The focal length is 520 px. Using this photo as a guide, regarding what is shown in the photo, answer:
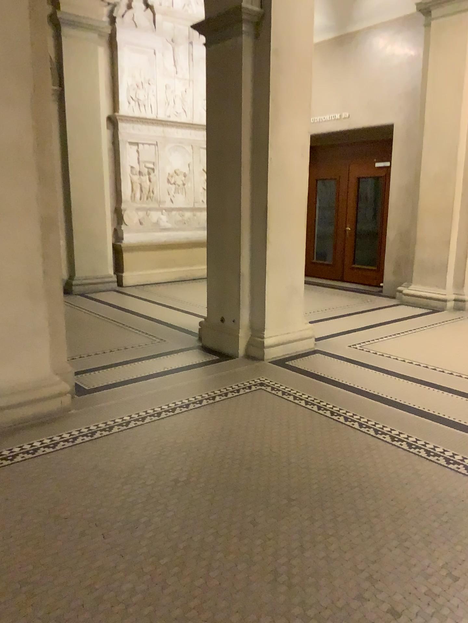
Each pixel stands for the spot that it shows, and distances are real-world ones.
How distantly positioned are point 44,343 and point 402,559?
2.68 meters

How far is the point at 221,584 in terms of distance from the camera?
2.07m

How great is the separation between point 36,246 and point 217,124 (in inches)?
86.2

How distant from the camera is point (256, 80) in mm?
4672

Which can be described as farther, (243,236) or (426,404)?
(243,236)

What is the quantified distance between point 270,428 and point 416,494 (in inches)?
42.4

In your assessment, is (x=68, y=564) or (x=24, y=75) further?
(x=24, y=75)

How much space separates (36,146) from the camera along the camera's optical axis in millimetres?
3482

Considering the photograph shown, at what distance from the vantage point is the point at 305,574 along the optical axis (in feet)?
6.97

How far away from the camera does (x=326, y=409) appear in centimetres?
382

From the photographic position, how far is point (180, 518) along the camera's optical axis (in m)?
2.49

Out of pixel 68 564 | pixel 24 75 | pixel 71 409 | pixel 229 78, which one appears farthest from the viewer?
pixel 229 78

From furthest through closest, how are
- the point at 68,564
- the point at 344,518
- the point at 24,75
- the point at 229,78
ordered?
the point at 229,78, the point at 24,75, the point at 344,518, the point at 68,564

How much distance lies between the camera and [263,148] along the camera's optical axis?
4.77 metres

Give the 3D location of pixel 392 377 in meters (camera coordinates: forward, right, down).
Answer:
(4.46, 1.37, 0.62)

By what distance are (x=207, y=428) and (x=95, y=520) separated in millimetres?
1152

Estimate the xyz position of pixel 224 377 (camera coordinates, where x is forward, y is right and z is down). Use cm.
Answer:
(444, -8, 62)

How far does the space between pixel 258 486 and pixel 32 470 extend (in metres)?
1.28

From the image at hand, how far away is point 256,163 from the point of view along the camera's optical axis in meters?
4.80

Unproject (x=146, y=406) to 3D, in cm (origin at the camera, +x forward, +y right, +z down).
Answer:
(381, -64, 75)

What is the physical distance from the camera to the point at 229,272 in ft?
16.3

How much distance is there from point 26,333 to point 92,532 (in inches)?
67.3
